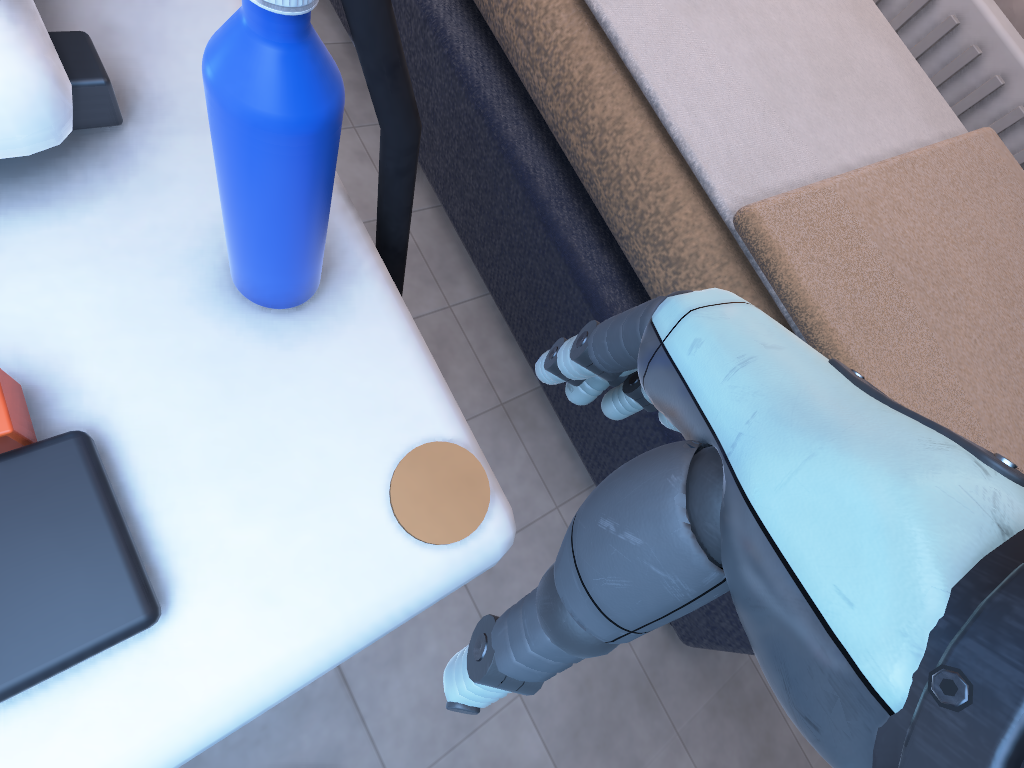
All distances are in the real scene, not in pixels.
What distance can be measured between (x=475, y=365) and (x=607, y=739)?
3.367 feet

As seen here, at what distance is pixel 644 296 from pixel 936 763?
50.57 inches

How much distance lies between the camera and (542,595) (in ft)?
0.406

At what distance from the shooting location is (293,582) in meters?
0.363

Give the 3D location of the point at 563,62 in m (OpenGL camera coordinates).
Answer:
(0.111, 0.696, -1.160)

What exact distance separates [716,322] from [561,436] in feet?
4.870

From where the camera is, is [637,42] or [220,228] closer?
[220,228]

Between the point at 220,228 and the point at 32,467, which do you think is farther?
the point at 220,228

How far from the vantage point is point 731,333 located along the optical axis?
0.110m

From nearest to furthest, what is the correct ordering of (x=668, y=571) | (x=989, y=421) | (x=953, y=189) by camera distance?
(x=668, y=571)
(x=989, y=421)
(x=953, y=189)

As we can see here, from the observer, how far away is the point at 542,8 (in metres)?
1.163

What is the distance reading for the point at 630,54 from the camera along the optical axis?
1.084 metres

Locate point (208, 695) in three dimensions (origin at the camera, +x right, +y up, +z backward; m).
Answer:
(-0.185, -0.190, -0.326)

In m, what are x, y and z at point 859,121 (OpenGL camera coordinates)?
(0.886, 0.669, -1.367)

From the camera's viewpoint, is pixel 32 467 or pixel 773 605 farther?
pixel 32 467

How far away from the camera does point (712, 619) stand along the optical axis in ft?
4.215

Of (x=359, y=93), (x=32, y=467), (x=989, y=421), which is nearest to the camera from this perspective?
(x=32, y=467)

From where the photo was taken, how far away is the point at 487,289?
5.463 feet

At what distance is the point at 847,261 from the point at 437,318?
1014mm

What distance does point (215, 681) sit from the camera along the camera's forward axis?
1.080ft

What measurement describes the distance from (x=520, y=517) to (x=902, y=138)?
1.438m

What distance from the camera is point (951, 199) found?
4.291 feet
